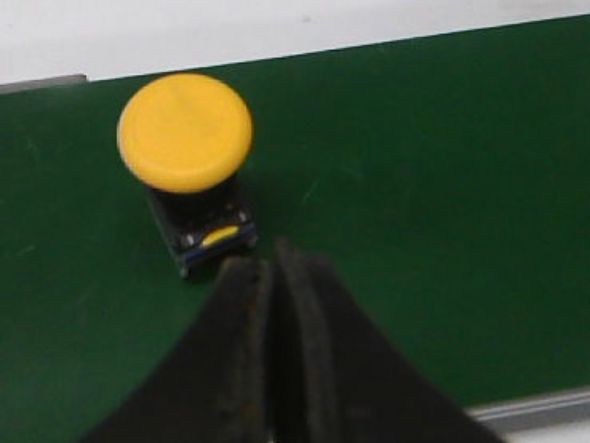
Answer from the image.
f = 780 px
pixel (109, 271) depth value: 282 mm
depth reading for pixel (261, 442): 81 mm
depth to pixel (374, 211): 293 mm
